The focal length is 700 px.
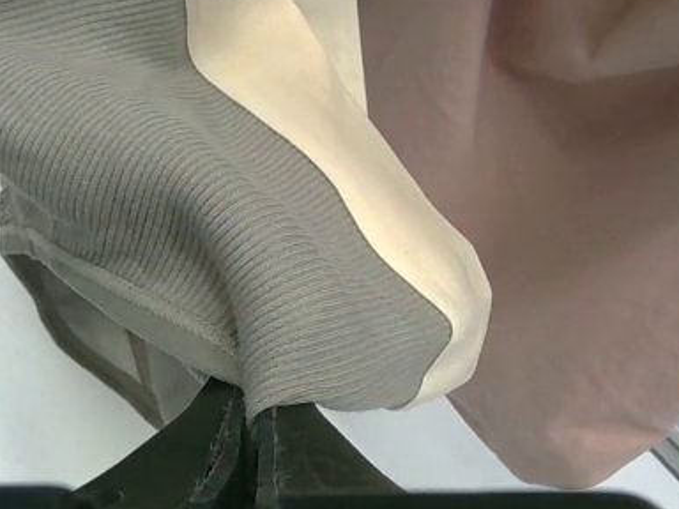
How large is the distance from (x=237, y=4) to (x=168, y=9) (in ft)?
0.06

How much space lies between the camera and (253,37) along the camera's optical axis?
0.16 meters

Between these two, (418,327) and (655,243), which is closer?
(418,327)

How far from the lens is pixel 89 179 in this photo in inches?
5.10

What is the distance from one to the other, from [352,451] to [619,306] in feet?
0.61

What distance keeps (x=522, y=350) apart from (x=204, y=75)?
0.558 feet

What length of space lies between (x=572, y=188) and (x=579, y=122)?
23 millimetres

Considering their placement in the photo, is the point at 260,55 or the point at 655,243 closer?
the point at 260,55

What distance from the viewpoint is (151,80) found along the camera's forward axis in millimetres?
145

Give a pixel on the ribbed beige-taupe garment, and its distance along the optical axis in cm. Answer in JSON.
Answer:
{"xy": [122, 147], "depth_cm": 13.0}

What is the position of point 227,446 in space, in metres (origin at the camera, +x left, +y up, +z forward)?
(0.015, -0.025, 0.090)

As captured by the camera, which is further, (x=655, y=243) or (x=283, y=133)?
(x=655, y=243)

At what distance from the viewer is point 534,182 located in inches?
10.01

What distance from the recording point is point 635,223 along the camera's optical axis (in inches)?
9.48

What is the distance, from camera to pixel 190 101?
0.479ft

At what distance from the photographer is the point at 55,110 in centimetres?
13.1

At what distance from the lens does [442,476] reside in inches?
17.38

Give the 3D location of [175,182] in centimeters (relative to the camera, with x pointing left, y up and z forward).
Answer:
(3.1, 1.3, 12.9)
